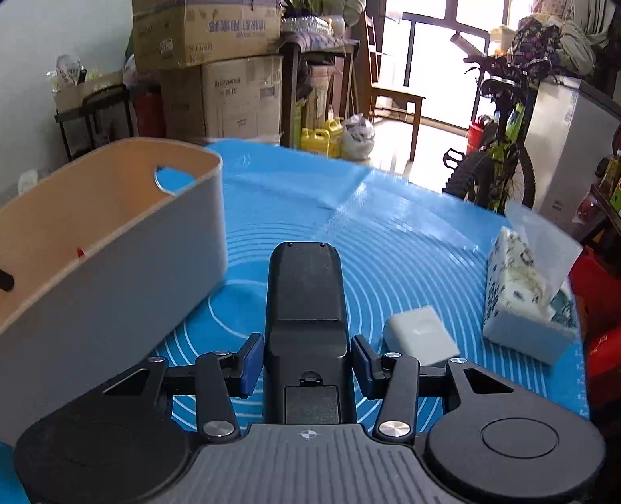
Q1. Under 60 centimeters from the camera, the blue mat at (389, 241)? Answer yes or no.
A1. yes

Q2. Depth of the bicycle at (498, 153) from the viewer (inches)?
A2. around 28.3 inches

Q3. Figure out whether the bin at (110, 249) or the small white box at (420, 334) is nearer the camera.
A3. the bin

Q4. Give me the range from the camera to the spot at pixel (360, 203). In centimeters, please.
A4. around 40.6 centimeters

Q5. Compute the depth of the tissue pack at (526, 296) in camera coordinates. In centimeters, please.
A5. around 20.7 centimeters

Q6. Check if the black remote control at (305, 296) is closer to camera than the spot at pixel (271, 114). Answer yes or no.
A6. yes

